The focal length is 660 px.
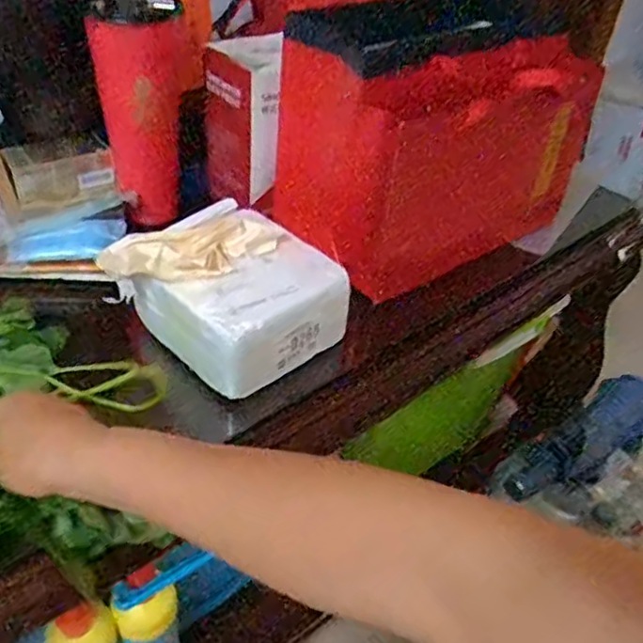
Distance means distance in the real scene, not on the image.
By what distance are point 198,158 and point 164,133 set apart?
0.05 metres

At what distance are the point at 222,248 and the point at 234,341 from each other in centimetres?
10.0

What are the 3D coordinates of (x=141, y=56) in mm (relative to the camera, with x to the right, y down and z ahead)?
(-189, -277, 689)

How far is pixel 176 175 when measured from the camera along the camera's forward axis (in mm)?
746

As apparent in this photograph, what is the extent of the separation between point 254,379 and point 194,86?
0.36 m

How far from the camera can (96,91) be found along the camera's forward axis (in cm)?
69.7

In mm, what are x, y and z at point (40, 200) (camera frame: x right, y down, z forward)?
(-305, -131, 715)

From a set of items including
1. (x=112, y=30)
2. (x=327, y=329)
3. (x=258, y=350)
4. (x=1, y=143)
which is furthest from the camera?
(x=1, y=143)

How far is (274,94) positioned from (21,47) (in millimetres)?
272

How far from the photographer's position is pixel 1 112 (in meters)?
0.74

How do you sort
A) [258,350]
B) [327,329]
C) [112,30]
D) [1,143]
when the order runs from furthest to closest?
[1,143]
[112,30]
[327,329]
[258,350]

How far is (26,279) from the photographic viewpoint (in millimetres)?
670

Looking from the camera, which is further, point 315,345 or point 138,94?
point 138,94

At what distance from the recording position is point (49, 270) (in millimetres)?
677

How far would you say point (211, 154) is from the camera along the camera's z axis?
29.82 inches

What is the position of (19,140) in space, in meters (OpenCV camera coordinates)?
(-0.339, -0.203, 0.737)

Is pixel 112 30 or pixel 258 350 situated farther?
pixel 112 30

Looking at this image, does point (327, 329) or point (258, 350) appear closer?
point (258, 350)

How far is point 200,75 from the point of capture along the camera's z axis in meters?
0.72

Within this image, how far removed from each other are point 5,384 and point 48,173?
287 mm

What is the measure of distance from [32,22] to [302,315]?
0.42 meters

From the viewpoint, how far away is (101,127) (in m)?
0.71

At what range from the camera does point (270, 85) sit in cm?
68.0
